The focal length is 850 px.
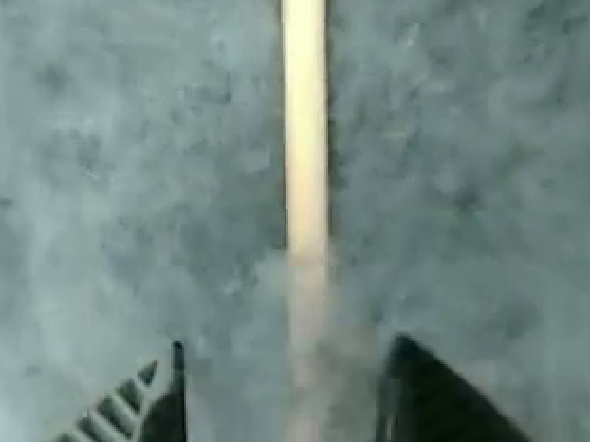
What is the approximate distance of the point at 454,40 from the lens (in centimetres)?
12.2

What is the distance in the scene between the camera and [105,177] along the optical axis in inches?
4.82

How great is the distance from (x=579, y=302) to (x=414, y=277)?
25mm

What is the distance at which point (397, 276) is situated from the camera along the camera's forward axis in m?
0.126

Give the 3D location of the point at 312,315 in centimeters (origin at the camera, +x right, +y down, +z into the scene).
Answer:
(0.3, 1.4, 12.7)

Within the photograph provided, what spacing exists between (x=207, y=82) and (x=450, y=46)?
3.4 centimetres

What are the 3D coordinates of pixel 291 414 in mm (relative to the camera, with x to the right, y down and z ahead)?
(-1, 30, 129)

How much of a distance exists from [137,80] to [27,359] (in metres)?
0.044

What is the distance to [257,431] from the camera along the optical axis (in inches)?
5.09

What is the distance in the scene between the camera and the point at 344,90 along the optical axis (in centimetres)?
12.2

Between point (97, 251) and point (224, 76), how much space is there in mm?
31

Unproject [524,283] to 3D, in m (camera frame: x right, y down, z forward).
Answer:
(0.034, 0.009, 0.127)

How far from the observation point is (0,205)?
122 mm

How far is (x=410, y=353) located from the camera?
125 mm

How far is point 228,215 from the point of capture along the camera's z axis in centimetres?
12.4

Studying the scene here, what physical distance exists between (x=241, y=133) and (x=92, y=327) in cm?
3.6

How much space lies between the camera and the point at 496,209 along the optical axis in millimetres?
125
